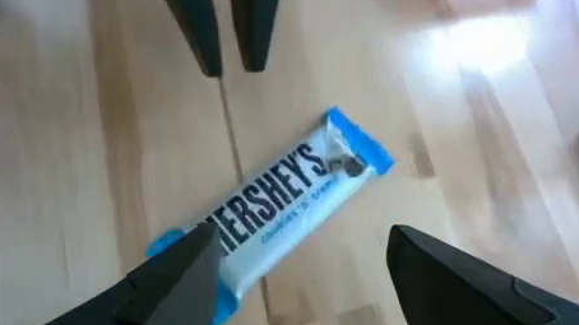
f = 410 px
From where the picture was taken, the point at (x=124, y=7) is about 16.1 centimetres away.
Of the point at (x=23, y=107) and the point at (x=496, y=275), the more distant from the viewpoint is the point at (x=23, y=107).
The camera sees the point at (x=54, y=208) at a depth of 12.8 centimetres.
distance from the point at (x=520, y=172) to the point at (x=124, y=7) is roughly 19.0 centimetres
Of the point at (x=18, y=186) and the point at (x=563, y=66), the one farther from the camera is the point at (x=563, y=66).
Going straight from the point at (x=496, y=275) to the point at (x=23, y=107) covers 14.5 centimetres.
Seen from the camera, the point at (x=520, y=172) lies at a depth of 20.0 centimetres.
